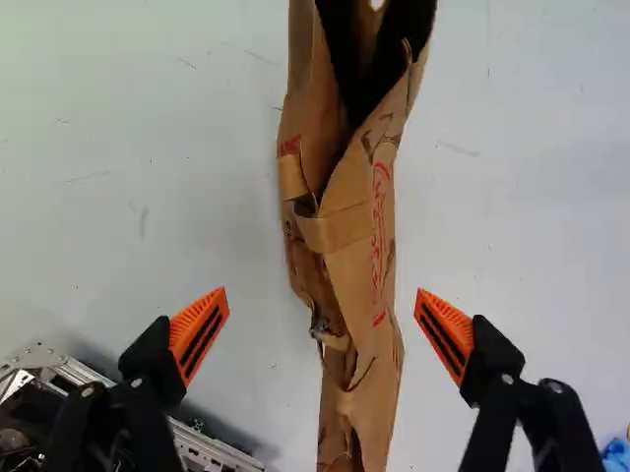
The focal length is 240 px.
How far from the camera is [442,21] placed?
37.1cm

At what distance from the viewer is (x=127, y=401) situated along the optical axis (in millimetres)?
98

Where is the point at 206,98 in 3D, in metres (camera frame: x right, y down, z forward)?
(-0.185, -0.232, 0.368)

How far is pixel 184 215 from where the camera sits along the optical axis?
1.343 ft

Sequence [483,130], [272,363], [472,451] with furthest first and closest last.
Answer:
[272,363], [483,130], [472,451]

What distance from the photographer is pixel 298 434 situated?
21.88 inches

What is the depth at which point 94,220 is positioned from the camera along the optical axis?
396mm

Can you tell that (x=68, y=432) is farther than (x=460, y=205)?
No

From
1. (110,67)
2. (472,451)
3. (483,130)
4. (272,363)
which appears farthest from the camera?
(272,363)

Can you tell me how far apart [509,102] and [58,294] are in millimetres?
892

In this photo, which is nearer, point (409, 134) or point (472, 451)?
point (472, 451)

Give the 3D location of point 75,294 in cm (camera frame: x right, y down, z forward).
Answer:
(-45.6, 8.9, 42.2)

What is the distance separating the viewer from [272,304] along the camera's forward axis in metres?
0.467

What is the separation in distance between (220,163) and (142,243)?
20.0 centimetres

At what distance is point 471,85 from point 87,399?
1.907 feet

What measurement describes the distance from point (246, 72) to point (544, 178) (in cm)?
58.4

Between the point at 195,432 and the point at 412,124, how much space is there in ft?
2.312

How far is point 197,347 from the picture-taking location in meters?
0.136

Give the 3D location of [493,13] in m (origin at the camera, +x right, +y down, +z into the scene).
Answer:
(0.285, -0.390, 0.375)

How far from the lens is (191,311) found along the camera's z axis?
0.147m

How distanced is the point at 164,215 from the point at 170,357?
36.9 cm

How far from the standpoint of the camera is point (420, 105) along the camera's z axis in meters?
0.401

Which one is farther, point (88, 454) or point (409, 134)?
point (409, 134)
